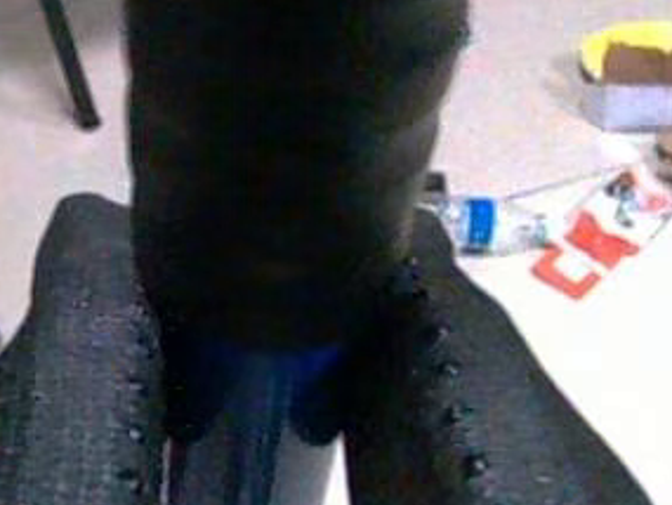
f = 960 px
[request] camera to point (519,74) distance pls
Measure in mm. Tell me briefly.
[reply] Relative to the camera, point (519,74) sits at a depth of 1126 mm.
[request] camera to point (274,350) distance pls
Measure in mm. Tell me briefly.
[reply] Relative to the camera, point (274,350) sits at a depth of 76 mm.
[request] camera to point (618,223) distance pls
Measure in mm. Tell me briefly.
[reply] Relative to the camera, point (618,223) sits at a depth of 986 mm.
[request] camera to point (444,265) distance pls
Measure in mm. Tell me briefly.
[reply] Relative to the camera, point (444,265) sits at a depth of 86 mm.
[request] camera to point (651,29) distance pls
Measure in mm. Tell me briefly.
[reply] Relative to the camera, point (651,29) sits at a depth of 1071 mm.
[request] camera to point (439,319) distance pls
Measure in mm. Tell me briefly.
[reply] Relative to the camera, point (439,319) sits at a depth of 77 mm.
